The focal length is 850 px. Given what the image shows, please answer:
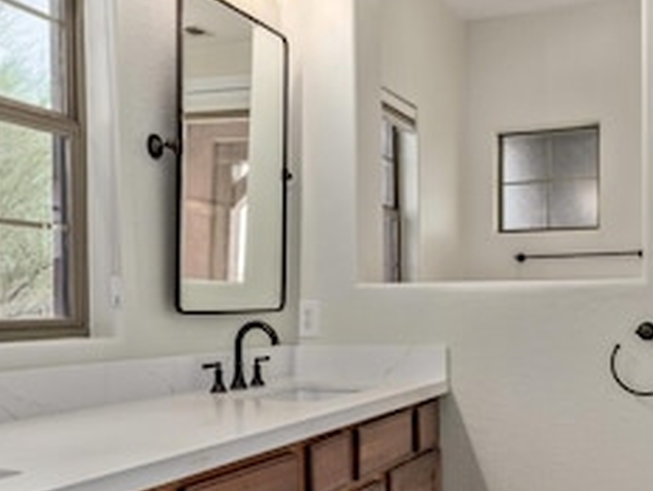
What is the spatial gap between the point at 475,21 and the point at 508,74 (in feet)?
1.23

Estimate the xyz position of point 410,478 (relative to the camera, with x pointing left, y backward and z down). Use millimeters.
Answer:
(-236, -2315, 650)

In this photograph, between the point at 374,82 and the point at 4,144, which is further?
the point at 374,82

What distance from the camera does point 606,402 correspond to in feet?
7.91

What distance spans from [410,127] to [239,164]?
1.91 meters

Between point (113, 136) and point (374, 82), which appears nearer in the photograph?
point (113, 136)

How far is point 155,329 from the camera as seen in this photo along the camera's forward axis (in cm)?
228

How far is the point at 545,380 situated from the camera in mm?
2497

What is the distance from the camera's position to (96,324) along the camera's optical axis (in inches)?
84.2

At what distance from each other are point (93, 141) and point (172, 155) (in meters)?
0.25

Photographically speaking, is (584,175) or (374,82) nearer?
(374,82)

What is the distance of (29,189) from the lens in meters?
2.07

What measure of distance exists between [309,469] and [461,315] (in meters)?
0.98

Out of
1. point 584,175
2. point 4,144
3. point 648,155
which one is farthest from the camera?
point 584,175

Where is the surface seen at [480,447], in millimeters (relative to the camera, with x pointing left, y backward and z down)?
(-480, -2578, 629)

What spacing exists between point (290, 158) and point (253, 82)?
30 cm

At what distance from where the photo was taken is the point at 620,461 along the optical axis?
93.9 inches

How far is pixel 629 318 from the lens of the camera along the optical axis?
239 cm

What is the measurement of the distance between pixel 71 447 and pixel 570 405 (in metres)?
1.55

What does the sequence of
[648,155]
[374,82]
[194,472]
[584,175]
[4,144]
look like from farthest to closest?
[584,175], [374,82], [648,155], [4,144], [194,472]

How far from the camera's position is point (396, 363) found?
2710 millimetres

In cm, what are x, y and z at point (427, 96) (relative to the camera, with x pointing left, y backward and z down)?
(-54, -451, -77)

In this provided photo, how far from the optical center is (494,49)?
4953mm
